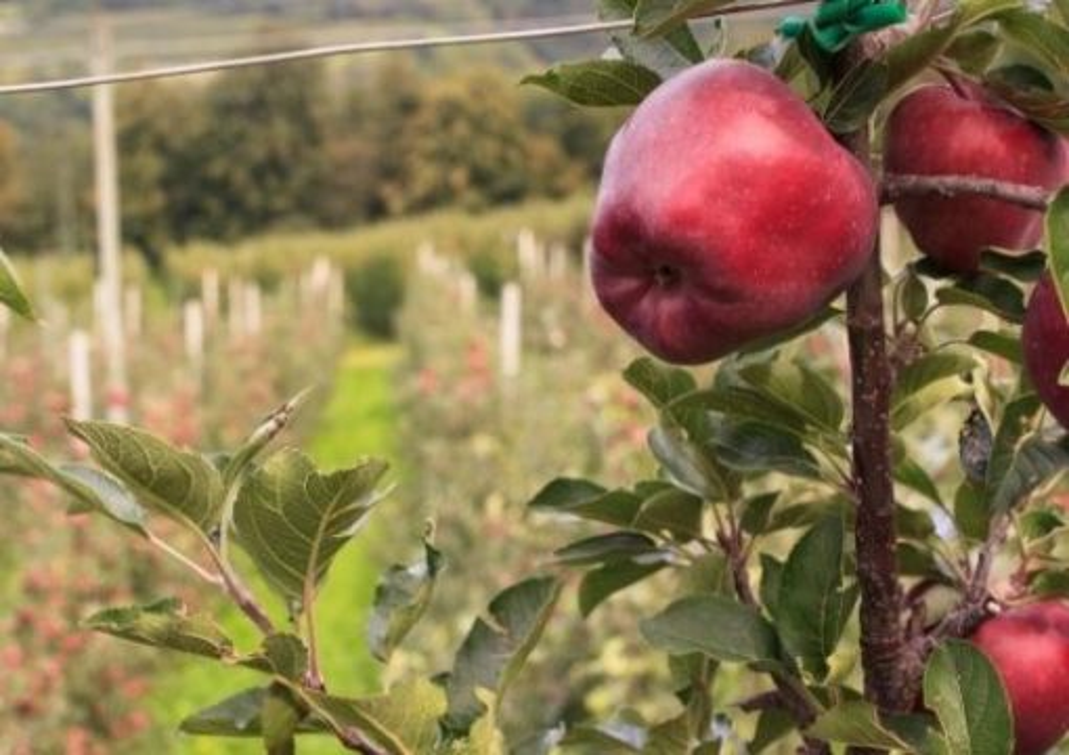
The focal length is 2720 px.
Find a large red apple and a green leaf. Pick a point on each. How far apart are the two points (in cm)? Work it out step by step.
Large red apple: pixel (726, 214), depth ~ 77.6 cm
Green leaf: pixel (156, 472), depth ~ 80.8 cm
Gap across the image ~ 18.3 cm
Depth gap = 80.8 - 77.6 = 3.2 cm
Distance = sqrt(gap across the image**2 + depth gap**2) = sqrt(18.3**2 + 3.2**2) = 18.6 cm
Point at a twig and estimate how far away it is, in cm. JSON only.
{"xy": [963, 187], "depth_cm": 80.7}
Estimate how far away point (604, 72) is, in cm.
82.4
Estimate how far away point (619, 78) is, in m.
0.829
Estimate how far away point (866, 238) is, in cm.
78.5
